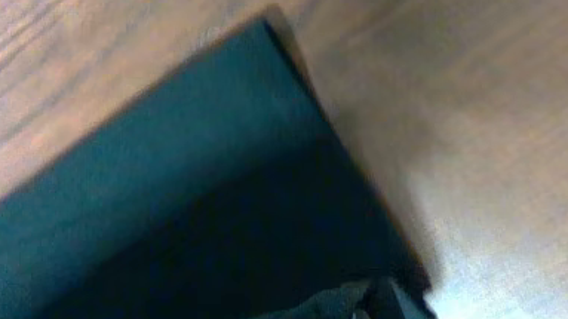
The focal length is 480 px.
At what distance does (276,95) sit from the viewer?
195 millimetres

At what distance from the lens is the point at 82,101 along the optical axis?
222 millimetres

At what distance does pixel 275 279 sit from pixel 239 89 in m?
0.079

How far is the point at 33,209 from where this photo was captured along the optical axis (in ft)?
0.765

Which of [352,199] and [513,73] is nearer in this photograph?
[513,73]

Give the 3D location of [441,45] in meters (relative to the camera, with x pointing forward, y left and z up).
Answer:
(0.175, -0.059, 0.042)

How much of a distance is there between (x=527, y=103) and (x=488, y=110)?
14 millimetres

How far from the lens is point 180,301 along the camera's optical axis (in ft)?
0.701

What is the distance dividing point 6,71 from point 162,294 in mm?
123

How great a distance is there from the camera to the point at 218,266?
0.207 metres

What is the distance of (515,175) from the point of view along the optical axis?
0.557 feet

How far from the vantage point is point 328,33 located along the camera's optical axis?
187 millimetres

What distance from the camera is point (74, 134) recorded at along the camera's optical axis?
224 mm

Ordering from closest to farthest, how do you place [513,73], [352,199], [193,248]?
1. [513,73]
2. [352,199]
3. [193,248]

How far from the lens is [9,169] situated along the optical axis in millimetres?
236

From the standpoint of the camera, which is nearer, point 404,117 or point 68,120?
point 404,117

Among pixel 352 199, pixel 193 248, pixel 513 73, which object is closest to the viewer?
pixel 513 73

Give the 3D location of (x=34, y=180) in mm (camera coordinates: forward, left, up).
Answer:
(232, 113, -10)

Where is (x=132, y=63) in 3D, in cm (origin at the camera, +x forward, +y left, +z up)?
(21.3, 6.3, 4.1)

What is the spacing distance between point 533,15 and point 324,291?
0.429 ft

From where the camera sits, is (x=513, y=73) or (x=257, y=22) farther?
(x=257, y=22)

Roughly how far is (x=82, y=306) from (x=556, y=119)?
217mm

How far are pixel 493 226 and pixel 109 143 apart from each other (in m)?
0.164
